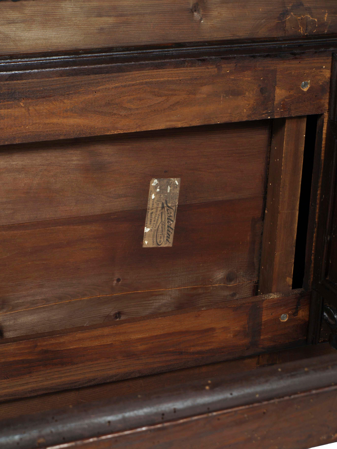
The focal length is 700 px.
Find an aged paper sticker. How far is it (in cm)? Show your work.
Position in the image: (161, 212)
Edge pixels: (155, 246), (167, 178)
Size in pixels = √((167 - 155)² + (246 - 178)²) = 69 px
Real size ≈ 9.8 cm
Depth = focal length × real size / size in pixels = 700 × 9.8 / 69 = 99.4 cm
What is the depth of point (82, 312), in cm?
101.6
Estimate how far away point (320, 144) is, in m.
0.99
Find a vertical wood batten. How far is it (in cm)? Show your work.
Position in the image: (282, 205)
Edge pixels: (273, 291), (291, 117)
Size in pixels = √((291 - 273)² + (291 - 117)²) = 175 px
Real size ≈ 25.5 cm
Depth = focal length × real size / size in pixels = 700 × 25.5 / 175 = 102.0 cm
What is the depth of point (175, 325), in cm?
101.2
